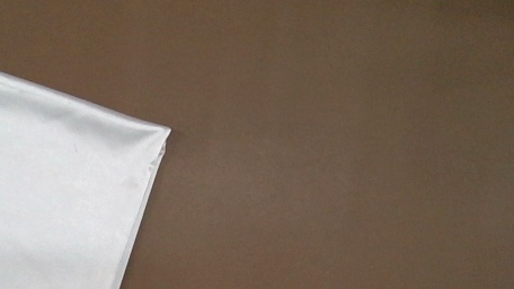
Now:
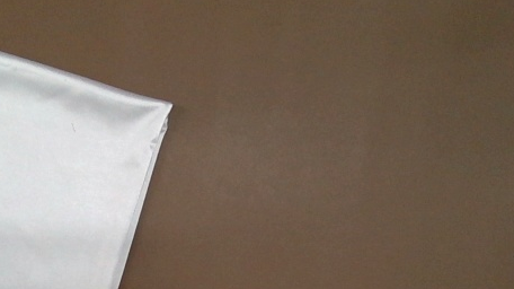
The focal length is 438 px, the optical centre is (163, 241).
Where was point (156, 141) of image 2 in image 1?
[154, 163]
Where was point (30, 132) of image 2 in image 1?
[34, 151]
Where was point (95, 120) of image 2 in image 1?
[96, 142]
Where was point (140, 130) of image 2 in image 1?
[139, 152]
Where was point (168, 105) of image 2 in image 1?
[167, 130]
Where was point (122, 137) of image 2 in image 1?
[122, 158]
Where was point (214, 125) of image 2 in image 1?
[210, 150]
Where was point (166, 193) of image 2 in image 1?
[162, 213]
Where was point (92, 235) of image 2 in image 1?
[91, 251]
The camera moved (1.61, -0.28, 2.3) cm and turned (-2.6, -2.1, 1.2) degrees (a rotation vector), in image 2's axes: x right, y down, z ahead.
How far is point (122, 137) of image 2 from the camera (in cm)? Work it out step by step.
Match in image 1: (122, 158)
Lens distortion: small
Without the rotation = (122, 158) rotated by (2.6, 2.1, -1.2) degrees = (136, 138)
Shift in x = 136 - 122 = 14 px
Pixels from centre = 136 - 163 = -27 px
Depth = (focal length * move right - pixels from centre * move ahead) / shift = (438 * 1.61 - (-27) * 2.3) / 14 = (705.18 - (-62.1)) / 14 = 767.28 / 14 = 54.8 cm
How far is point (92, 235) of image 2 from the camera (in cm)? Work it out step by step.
Match in image 1: (91, 251)
Lens distortion: small
Without the rotation = (91, 251) rotated by (2.6, 2.1, -1.2) degrees = (107, 232)
Shift in x = 107 - 92 = 15 px
Pixels from centre = 107 - 163 = -56 px
Depth = (focal length * move right - pixels from centre * move ahead) / shift = (438 * 1.61 - (-56) * 2.3) / 15 = (705.18 - (-128.8)) / 15 = 833.98 / 15 = 55.6 cm
